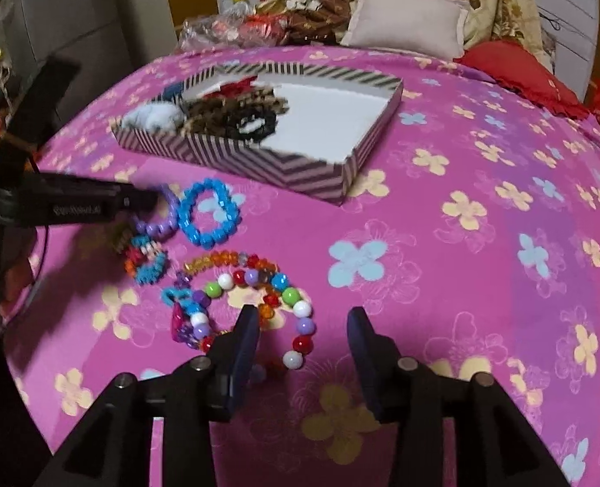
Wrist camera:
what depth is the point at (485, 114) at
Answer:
297 millimeters
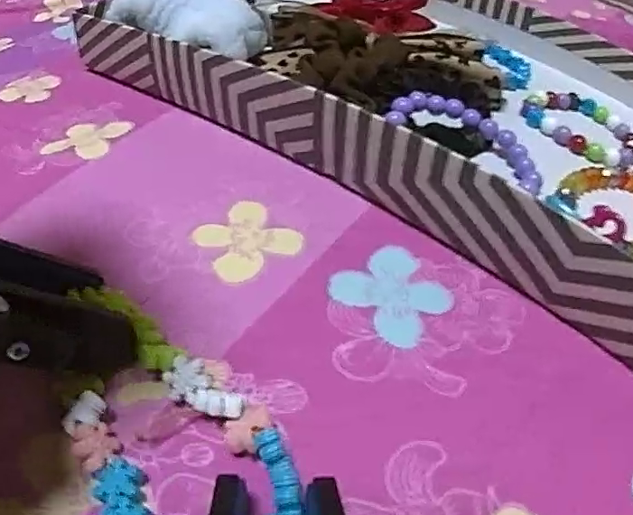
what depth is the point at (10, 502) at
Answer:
116 millimeters
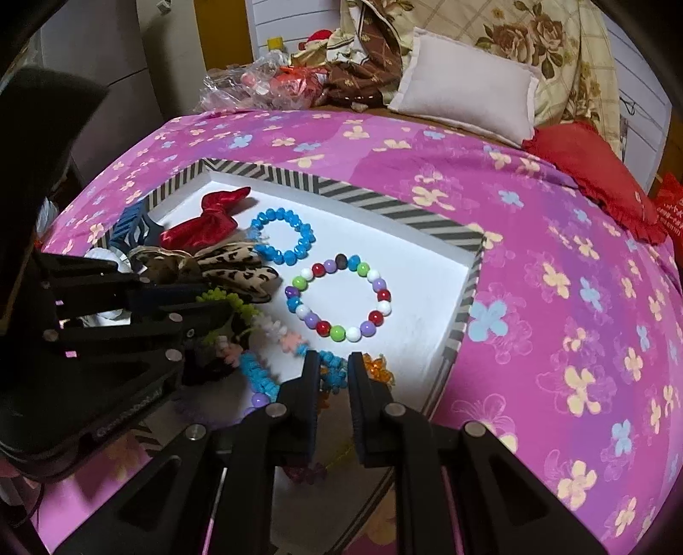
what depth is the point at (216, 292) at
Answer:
164 millimeters
